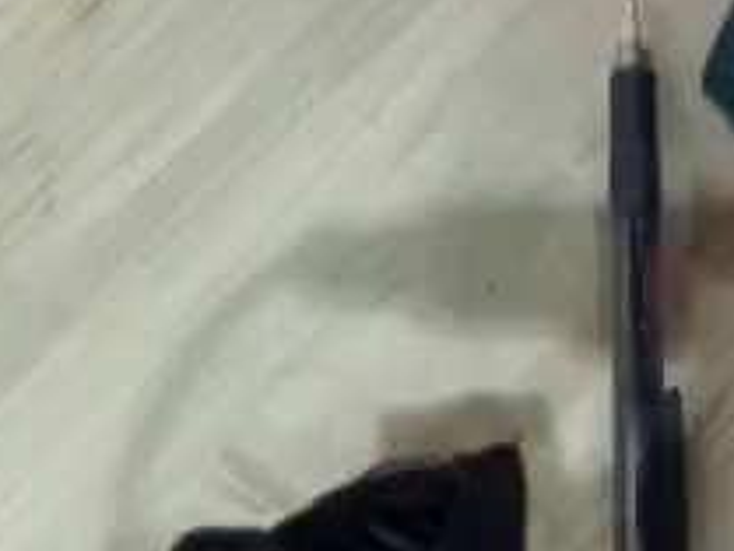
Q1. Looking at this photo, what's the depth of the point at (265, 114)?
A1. 0.313 m

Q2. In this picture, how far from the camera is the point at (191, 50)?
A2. 0.317 m

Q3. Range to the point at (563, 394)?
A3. 0.293 m

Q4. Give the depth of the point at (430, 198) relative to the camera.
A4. 0.303 m

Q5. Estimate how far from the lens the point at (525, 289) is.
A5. 0.297 m

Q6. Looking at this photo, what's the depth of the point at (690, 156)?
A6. 0.292 m

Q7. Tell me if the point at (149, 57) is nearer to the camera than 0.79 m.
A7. yes

